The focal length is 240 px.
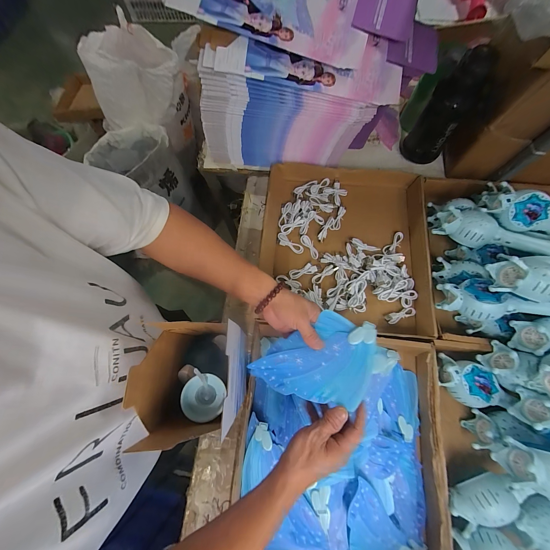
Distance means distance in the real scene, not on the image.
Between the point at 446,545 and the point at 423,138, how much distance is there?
0.796 m

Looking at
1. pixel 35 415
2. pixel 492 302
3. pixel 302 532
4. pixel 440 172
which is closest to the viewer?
pixel 35 415

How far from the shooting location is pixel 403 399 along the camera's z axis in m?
0.473

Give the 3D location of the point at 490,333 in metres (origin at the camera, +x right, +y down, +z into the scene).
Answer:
(0.429, 0.117, 0.479)

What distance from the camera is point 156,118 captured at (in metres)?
0.978

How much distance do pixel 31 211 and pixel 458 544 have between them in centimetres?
70.6

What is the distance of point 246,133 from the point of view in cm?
54.5

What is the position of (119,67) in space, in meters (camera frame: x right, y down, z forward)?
(-0.545, -0.728, 0.844)

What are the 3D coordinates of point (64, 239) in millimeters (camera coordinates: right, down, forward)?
(-188, -32, 215)

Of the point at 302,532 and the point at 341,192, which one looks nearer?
the point at 302,532

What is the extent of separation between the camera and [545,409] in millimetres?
394

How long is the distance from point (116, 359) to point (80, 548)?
137 millimetres

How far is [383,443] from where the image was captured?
1.352ft

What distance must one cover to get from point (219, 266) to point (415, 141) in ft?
1.975

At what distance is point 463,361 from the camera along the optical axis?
475 millimetres

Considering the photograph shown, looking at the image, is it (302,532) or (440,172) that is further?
(440,172)

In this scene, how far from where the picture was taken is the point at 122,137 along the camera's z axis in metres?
1.003

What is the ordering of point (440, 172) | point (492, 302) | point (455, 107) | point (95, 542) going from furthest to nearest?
point (440, 172), point (455, 107), point (492, 302), point (95, 542)

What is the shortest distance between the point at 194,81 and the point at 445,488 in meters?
1.483

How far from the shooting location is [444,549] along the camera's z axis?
383 millimetres

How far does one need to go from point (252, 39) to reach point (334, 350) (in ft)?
1.750

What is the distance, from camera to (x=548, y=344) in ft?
1.315

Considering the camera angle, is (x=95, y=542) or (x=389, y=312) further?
(x=389, y=312)
